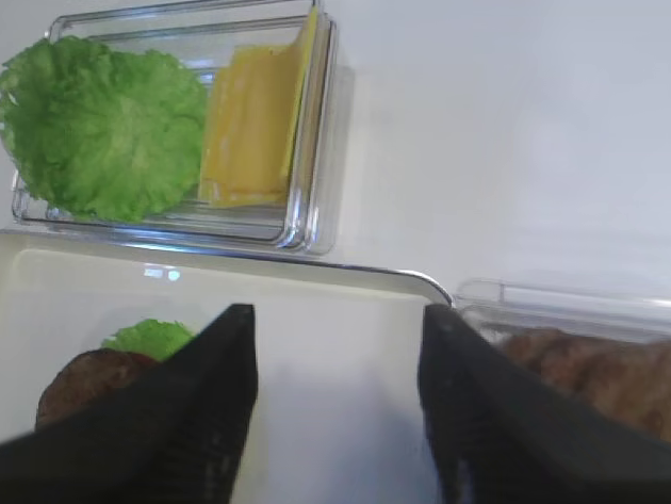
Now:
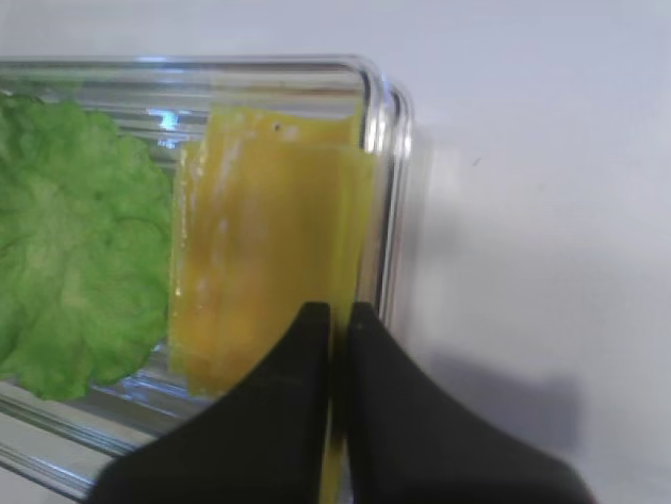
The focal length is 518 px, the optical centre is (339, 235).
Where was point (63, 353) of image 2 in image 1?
[129, 197]
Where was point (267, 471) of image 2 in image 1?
on the gripper
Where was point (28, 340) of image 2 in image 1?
[105, 192]
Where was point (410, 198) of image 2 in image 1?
[342, 106]
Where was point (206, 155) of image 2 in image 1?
[230, 72]
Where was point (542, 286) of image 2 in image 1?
[409, 143]
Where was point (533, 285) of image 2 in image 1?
[404, 143]
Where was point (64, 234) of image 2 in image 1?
[137, 128]
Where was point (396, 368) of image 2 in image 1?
on the gripper
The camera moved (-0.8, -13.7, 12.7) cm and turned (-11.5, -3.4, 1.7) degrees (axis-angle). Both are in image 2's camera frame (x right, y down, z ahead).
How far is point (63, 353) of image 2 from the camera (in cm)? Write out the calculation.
In image 1: (129, 197)
Lens distortion: small
Without the rotation = (129, 197) rotated by (11.5, 3.4, -1.7) degrees = (155, 98)
Shift in y = 98 - 353 = -255 px
Pixels from centre = 98 - 235 = -137 px
Depth = (focal length · move down - pixels from centre · move ahead) / shift = (518 · (-13.7) - (-137) · 12.7) / (-255) = (-7096.6 - (-1739.9)) / (-255) = -5356.7 / (-255) = 21.0 cm
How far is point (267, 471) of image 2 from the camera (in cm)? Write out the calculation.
In image 1: it moves with the camera, so can't triangulate
Estimated depth ≈ 5.3 cm
